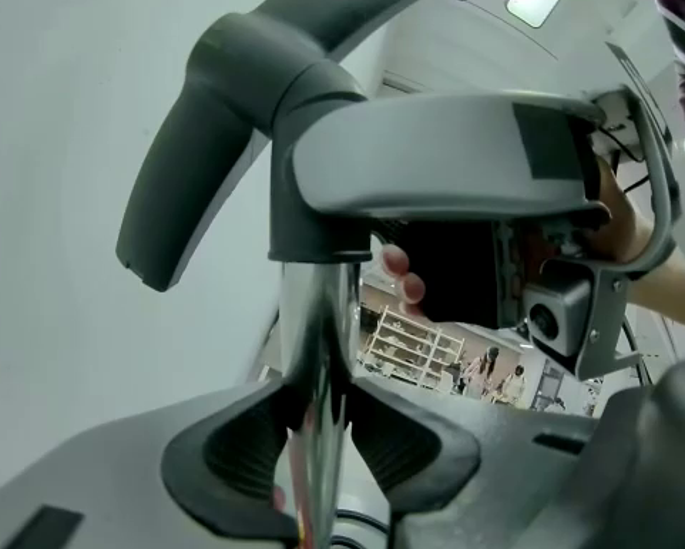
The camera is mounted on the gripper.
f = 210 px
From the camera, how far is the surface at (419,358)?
Around 5.96 m.
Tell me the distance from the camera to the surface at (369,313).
Roughly 6.13 m.
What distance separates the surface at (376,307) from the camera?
The camera is 6.14 m from the surface at (376,307).
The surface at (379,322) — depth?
Maybe 6.04 m.
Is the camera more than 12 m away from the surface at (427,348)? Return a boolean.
false
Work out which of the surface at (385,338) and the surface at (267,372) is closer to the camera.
Closer: the surface at (267,372)
